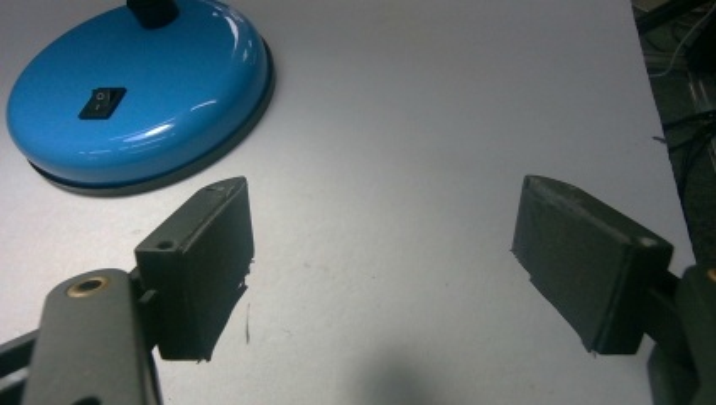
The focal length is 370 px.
Depth check: which is nearer the camera, the spot at pixel (x=80, y=110) or the spot at pixel (x=377, y=302)? -> the spot at pixel (x=377, y=302)
I'd like the distance from the camera to the spot at pixel (x=593, y=274). Report lengths in cm. -> roughly 7.2 centimetres
Looking at this photo, what's the depth of the spot at pixel (x=78, y=86), in cm? -> roughly 18.7 centimetres
